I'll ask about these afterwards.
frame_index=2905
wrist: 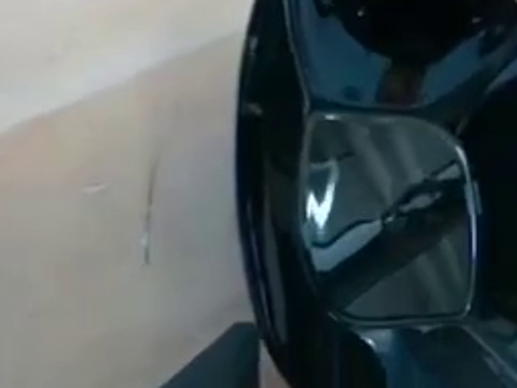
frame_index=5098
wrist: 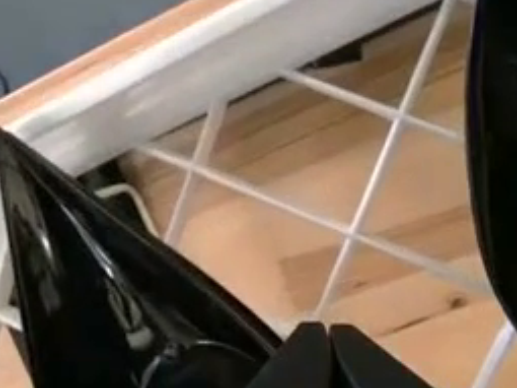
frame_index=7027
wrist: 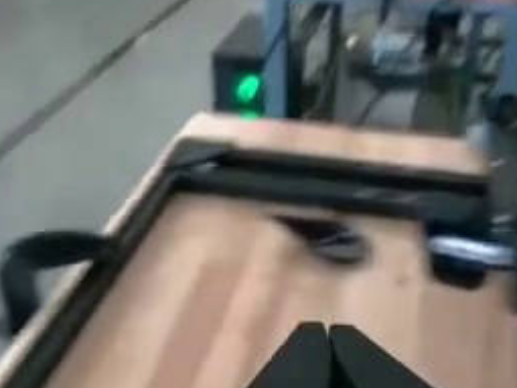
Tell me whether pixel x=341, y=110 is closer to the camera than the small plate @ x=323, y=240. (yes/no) no
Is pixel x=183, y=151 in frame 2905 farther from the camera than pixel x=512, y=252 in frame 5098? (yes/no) yes
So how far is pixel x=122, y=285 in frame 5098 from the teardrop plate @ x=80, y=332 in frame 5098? 0.012 m
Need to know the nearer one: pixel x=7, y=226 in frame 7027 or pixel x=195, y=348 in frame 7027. pixel x=195, y=348 in frame 7027
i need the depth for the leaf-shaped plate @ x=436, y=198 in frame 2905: 0.107 m
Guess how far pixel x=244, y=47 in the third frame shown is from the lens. 2.226 m
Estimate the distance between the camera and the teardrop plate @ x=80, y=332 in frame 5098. 0.125 m
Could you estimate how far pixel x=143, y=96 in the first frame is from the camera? 0.126 m
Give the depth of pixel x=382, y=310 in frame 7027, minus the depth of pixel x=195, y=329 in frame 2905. 0.382 m
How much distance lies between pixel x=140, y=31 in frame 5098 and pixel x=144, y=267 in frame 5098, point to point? 0.181 m
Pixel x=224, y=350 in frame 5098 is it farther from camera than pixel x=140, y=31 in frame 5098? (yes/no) no
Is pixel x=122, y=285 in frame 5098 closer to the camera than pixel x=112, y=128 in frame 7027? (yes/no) yes
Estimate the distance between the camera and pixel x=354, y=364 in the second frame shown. 0.086 m
